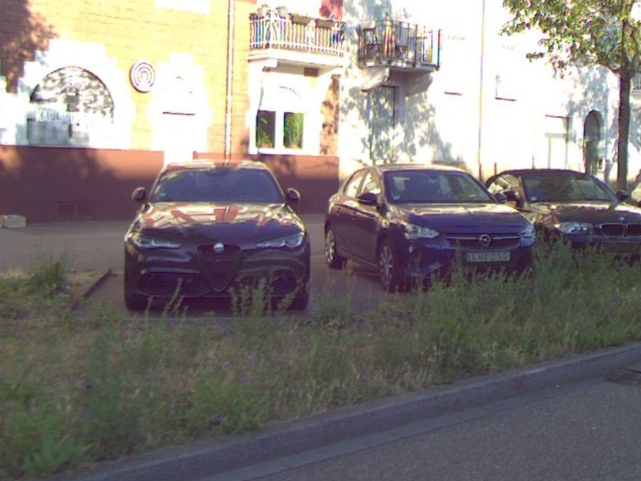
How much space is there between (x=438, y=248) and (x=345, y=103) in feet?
47.5

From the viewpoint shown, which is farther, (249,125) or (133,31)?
(249,125)

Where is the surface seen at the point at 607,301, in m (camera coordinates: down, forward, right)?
(0.51, 8.11, 2.57)

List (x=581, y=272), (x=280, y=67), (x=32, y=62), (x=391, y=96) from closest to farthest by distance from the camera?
(x=581, y=272)
(x=32, y=62)
(x=280, y=67)
(x=391, y=96)

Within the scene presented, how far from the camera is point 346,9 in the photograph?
23122 millimetres

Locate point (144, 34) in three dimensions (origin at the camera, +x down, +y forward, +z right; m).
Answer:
(-4.38, 18.95, -3.92)

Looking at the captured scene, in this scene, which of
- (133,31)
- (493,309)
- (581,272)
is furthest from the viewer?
(133,31)

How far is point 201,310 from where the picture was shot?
817 cm

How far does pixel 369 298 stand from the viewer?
9180 mm

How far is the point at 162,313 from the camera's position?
8.05 metres

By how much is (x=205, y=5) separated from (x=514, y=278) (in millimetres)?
13606

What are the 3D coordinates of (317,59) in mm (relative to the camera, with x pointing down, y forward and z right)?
(-4296, 21350, -86)

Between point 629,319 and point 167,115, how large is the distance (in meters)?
13.8

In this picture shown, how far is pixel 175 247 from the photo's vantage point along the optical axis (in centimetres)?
790

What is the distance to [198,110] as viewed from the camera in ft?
66.1

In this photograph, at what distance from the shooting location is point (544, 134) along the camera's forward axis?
2987 cm

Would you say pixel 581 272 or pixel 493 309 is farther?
pixel 581 272

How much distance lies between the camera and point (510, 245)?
372 inches

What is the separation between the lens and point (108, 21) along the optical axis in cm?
1833

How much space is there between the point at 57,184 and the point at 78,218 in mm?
835

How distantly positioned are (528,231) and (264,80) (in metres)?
12.6

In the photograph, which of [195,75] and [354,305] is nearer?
[354,305]

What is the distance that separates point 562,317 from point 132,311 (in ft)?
12.8
